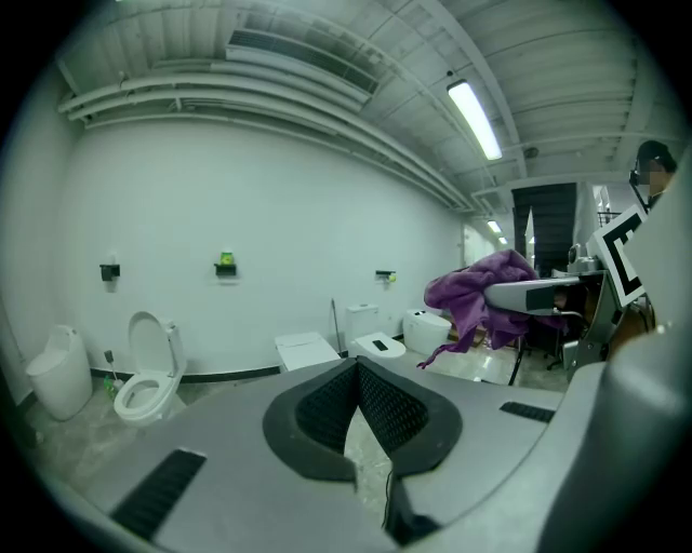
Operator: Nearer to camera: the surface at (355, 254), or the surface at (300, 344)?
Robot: surface at (300, 344)
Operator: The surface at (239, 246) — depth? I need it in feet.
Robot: 4.2
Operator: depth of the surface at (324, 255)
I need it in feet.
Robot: 5.7
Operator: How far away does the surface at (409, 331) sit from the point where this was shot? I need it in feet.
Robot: 7.4
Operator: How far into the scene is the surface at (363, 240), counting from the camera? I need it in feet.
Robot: 6.6
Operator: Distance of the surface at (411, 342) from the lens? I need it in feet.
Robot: 7.2
